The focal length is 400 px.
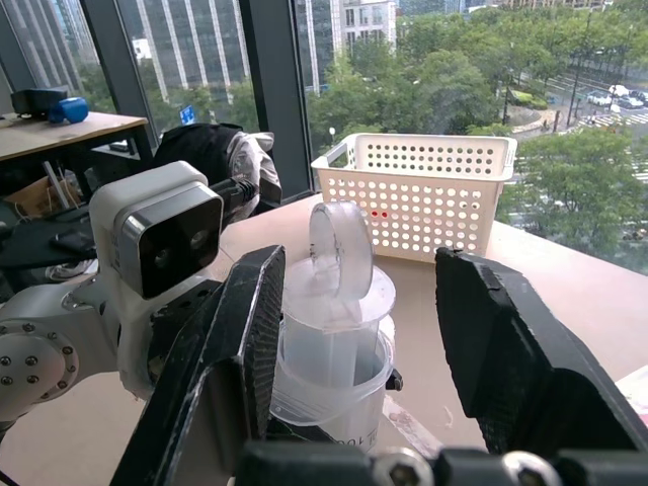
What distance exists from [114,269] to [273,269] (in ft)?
0.383

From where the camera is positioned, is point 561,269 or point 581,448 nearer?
point 581,448

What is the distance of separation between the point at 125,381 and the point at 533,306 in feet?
0.623

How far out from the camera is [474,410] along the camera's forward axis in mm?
77

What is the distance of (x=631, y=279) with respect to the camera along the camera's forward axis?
0.464m

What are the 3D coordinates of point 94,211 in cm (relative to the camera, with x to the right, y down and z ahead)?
(-9.0, -1.4, 15.8)

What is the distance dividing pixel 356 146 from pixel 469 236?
264 mm

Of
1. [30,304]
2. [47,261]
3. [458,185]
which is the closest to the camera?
[30,304]

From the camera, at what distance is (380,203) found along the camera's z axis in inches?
21.17

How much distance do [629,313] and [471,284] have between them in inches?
17.86

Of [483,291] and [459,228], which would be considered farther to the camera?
[459,228]

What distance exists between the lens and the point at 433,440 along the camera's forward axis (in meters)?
0.325

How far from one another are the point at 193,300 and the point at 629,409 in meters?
0.176

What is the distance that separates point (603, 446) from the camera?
0.204 feet

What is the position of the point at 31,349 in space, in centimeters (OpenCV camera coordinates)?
(-16.0, 5.8, 21.9)

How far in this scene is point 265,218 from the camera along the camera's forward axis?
0.728m

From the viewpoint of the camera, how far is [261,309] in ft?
0.241

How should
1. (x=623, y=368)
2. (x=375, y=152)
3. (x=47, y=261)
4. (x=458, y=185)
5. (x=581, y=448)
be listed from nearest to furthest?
(x=581, y=448)
(x=623, y=368)
(x=458, y=185)
(x=375, y=152)
(x=47, y=261)

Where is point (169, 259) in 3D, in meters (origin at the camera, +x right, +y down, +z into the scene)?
(-0.063, 0.006, 0.167)

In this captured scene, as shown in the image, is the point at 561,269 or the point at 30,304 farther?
the point at 561,269

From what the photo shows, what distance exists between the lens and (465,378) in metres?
0.081

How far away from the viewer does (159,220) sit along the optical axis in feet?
0.498

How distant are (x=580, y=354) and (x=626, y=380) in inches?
14.80
